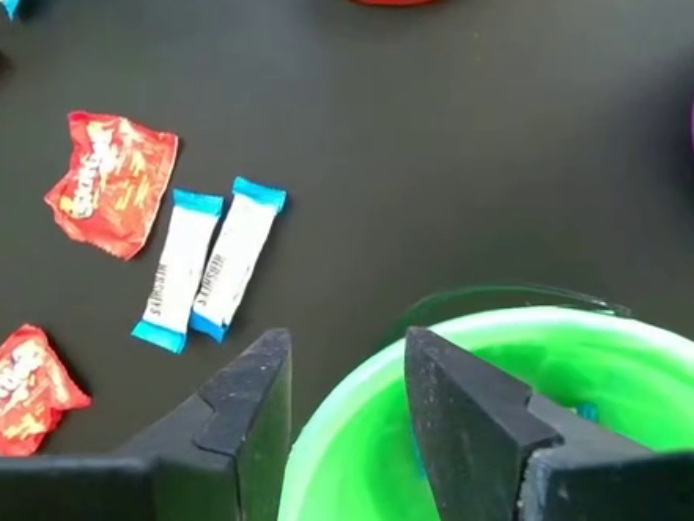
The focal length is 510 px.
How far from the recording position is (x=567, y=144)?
275 mm

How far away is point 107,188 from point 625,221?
11.55 inches

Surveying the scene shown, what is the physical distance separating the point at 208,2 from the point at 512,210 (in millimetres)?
220

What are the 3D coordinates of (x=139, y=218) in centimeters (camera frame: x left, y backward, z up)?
(13.0, -31.0, 2.7)

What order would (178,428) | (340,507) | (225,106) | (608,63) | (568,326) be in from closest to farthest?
(178,428), (568,326), (340,507), (608,63), (225,106)

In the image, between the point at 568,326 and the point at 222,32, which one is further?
the point at 222,32

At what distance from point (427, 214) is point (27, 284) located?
0.268 m

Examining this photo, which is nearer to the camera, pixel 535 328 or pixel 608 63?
pixel 535 328

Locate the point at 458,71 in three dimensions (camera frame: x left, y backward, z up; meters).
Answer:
(-0.061, -0.285, 0.103)

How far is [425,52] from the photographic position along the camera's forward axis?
0.287 meters

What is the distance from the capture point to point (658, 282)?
26.8cm

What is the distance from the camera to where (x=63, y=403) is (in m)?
0.315

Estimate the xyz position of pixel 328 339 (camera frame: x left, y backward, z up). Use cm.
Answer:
(1.1, -29.6, -4.6)

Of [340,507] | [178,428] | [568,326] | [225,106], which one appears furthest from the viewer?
[225,106]

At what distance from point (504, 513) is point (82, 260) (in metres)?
0.324

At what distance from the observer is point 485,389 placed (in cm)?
7.7

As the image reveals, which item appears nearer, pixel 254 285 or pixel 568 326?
pixel 568 326

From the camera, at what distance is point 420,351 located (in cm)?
9.4

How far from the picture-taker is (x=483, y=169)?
0.925ft

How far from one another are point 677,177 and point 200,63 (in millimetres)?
271

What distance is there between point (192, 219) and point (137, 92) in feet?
0.312

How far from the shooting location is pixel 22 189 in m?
0.330

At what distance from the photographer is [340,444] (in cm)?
17.6
